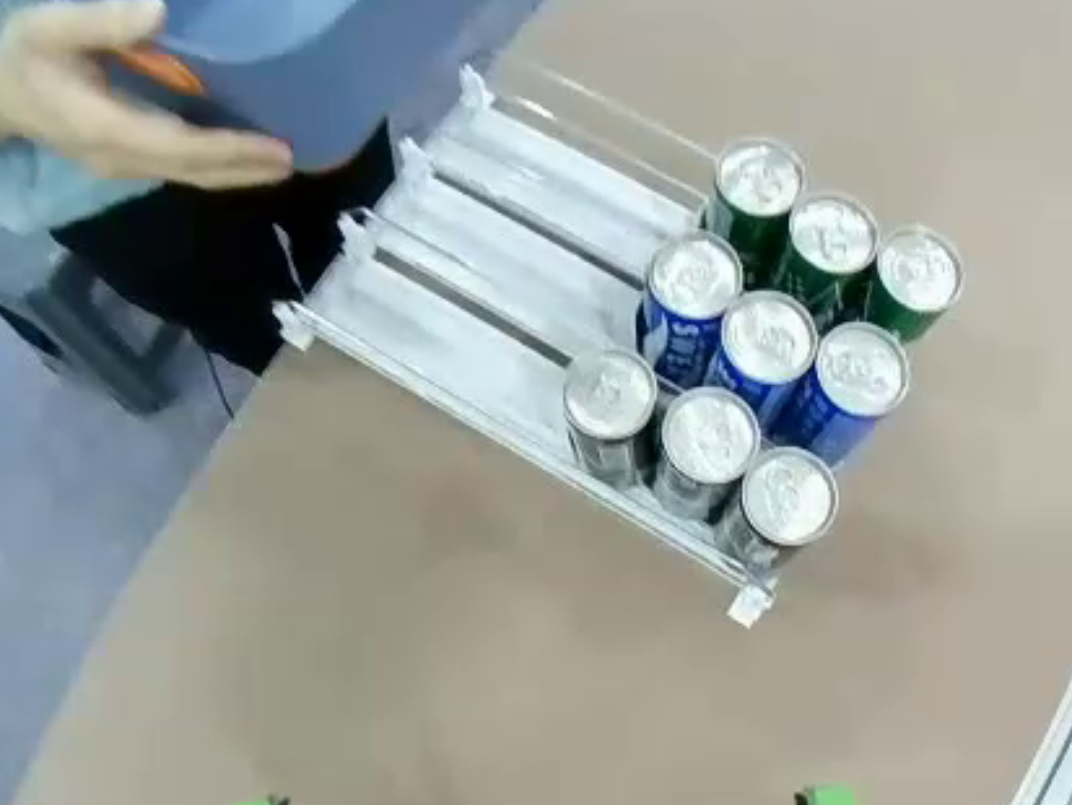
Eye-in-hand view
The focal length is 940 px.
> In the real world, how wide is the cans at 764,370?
approx. 4.6 cm
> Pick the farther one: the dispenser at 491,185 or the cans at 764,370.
the dispenser
